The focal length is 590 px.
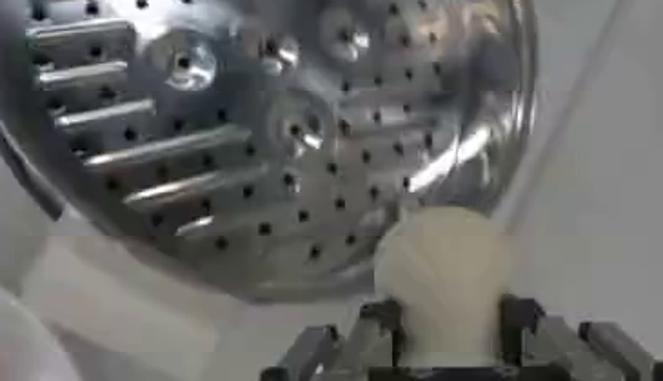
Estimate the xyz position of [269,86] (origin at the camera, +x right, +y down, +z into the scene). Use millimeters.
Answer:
(-35, -62, 359)

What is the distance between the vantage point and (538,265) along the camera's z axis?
1.701 feet

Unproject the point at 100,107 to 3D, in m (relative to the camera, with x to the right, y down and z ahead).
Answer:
(-0.117, -0.043, 0.324)

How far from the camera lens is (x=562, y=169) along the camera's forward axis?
1.877 feet

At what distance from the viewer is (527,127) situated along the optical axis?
1.081 feet

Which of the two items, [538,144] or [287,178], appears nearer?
[287,178]

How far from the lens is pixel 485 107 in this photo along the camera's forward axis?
35.2cm

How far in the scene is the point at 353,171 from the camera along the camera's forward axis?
0.372 meters

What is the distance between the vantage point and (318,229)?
0.360m

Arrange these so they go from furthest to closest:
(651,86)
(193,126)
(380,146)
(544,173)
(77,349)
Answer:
(544,173) > (651,86) > (77,349) > (380,146) > (193,126)

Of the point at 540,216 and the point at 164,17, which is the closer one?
the point at 164,17

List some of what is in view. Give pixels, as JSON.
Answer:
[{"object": "baozi", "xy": [442, 271]}]

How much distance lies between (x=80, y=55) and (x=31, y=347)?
19.6 cm

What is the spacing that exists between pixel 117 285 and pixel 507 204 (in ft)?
1.390

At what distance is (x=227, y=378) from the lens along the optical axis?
465 mm

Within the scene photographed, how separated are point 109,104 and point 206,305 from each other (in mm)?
123

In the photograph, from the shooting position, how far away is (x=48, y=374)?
40.6 cm

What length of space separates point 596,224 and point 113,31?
397 millimetres
